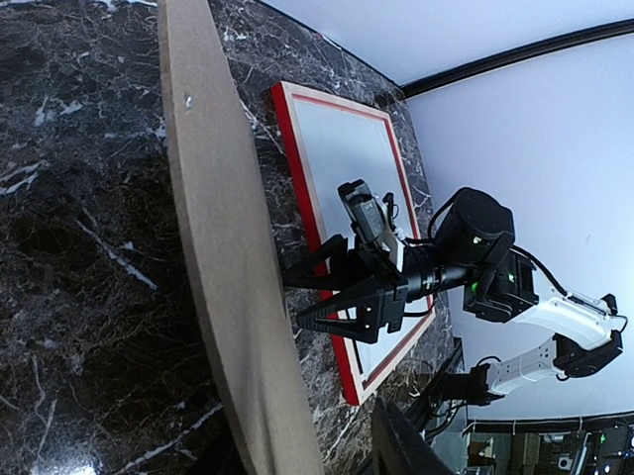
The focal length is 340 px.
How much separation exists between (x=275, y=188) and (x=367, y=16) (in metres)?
0.42

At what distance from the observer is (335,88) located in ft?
1.78

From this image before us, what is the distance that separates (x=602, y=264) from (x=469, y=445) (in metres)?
0.68

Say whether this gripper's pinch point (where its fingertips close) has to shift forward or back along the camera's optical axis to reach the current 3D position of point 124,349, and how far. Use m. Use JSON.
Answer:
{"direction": "forward", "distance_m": 0.131}

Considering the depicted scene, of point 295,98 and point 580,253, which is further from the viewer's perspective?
point 580,253

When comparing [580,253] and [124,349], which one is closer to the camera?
[124,349]

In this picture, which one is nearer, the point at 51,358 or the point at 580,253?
the point at 51,358

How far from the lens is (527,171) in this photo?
0.73 m

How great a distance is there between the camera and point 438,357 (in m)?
0.71

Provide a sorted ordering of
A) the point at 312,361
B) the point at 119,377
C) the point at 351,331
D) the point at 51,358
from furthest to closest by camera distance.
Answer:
1. the point at 312,361
2. the point at 351,331
3. the point at 119,377
4. the point at 51,358

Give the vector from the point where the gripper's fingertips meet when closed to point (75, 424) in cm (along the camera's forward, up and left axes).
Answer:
(8.6, -7.9, 16.9)

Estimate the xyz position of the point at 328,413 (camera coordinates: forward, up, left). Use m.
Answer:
(0.391, -0.221, -0.025)

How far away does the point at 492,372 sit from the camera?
23.24 inches

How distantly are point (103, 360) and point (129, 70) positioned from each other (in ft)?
0.82

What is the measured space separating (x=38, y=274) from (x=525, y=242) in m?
0.94

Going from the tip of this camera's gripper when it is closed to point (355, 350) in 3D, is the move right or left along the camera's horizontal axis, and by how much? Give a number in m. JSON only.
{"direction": "right", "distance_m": 0.059}

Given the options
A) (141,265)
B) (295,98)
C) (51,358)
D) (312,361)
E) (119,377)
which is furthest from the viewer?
(295,98)

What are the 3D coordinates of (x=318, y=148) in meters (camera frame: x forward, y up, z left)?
(0.466, 0.125, -0.014)

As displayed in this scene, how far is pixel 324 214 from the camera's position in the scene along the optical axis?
0.45 m

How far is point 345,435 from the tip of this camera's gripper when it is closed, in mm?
384

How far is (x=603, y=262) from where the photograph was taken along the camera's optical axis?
0.62m

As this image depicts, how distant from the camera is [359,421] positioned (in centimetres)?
43.8

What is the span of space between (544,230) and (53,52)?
970 millimetres

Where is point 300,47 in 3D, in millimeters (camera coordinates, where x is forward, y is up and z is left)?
(484, 303, 12)

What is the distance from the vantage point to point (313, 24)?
1.765 ft

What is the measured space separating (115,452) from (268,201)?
0.29 meters

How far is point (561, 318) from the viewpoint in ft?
1.11
